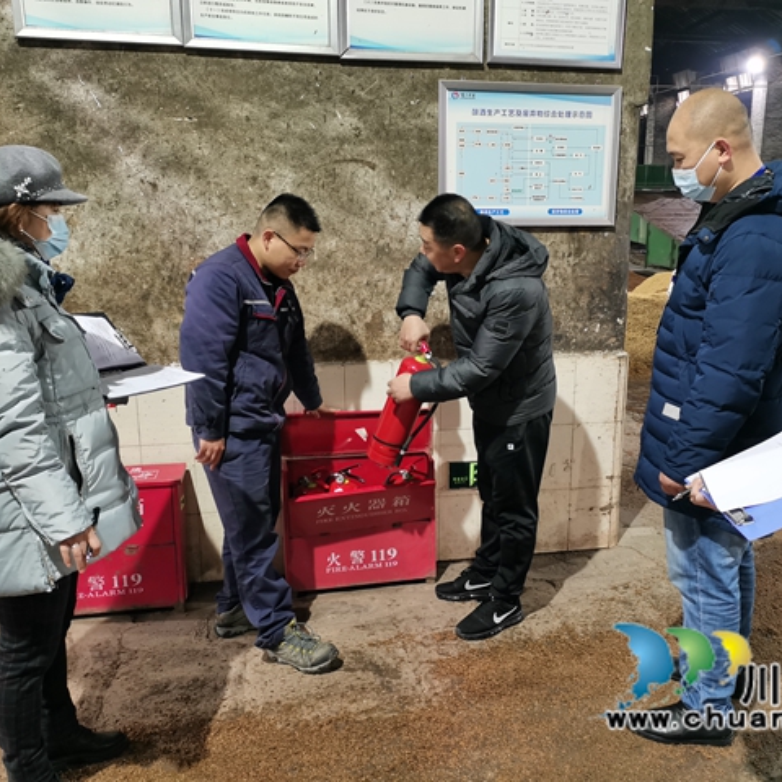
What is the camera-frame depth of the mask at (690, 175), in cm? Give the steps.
Edge pixels: (716, 141), (692, 201)
True size across the line of sight ≈ 16.3 cm
Apparent size = sqrt((716 - 692)^2 + (201 - 141)^2) = 65 px
Focal length ≈ 810 px
Depth = focal length * true size / apparent size = 810 * 16.3 / 65 = 203.1 cm
